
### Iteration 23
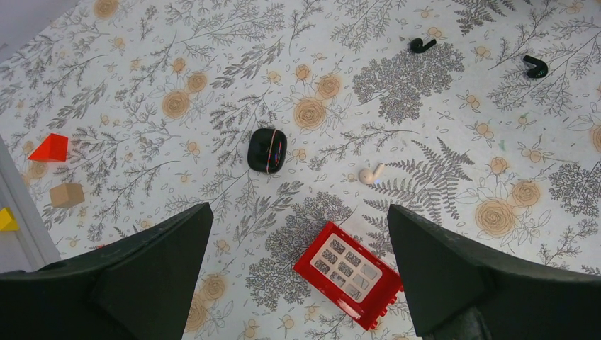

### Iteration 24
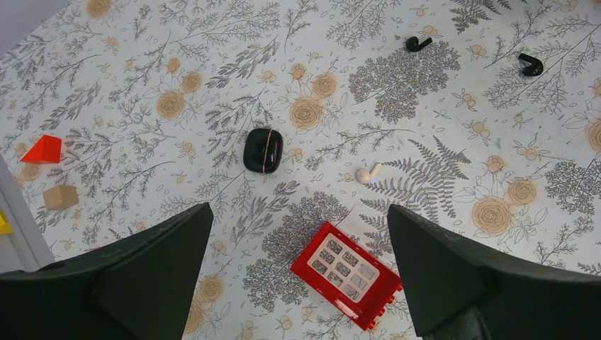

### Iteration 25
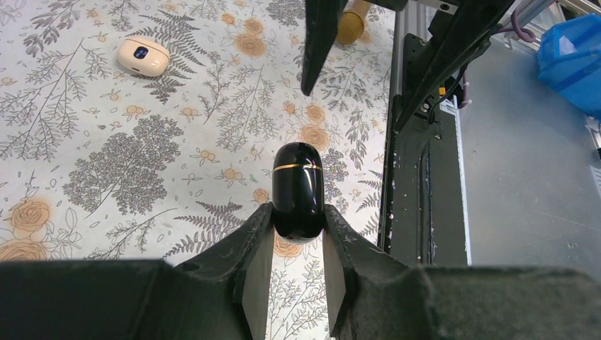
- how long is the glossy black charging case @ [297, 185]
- 0.042 metres
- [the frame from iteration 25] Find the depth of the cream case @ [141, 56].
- 0.351 metres
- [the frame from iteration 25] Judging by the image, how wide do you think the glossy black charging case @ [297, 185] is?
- 0.021 metres

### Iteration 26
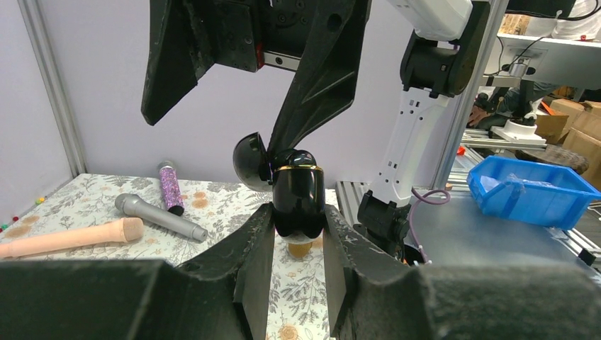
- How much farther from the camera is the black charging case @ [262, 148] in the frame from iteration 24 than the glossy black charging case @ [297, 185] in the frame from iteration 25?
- 0.228 metres
